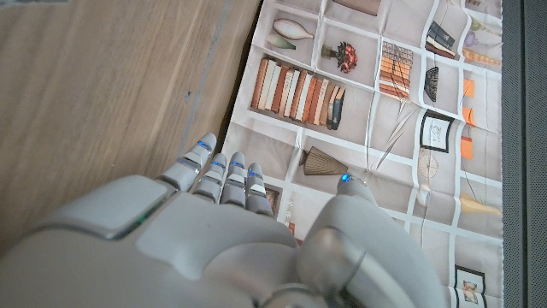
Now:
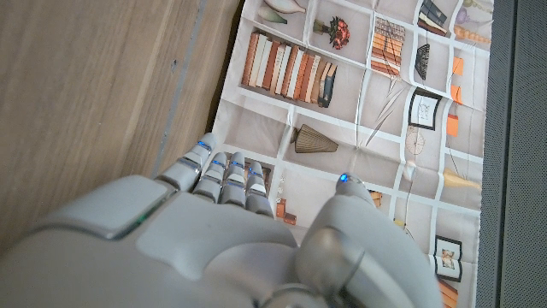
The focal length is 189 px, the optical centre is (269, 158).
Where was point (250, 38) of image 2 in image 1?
[260, 64]
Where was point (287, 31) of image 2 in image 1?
[296, 56]
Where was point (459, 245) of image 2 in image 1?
[482, 277]
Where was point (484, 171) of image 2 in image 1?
[503, 196]
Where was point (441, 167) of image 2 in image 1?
[457, 191]
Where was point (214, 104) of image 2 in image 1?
[223, 127]
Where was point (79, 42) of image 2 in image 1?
[100, 89]
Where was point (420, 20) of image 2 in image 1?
[427, 43]
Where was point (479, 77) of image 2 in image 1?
[491, 99]
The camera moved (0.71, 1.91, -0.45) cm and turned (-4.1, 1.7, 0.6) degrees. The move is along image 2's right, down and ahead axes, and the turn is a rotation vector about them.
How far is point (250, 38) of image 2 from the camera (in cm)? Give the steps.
Same point in image 1: (260, 64)
Lens distortion: small, but non-square pixels can throw off triangulation
Depth ≈ 49.9 cm
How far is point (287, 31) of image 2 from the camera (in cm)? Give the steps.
Same point in image 1: (296, 56)
Lens distortion: small, but non-square pixels can throw off triangulation
Depth ≈ 53.2 cm
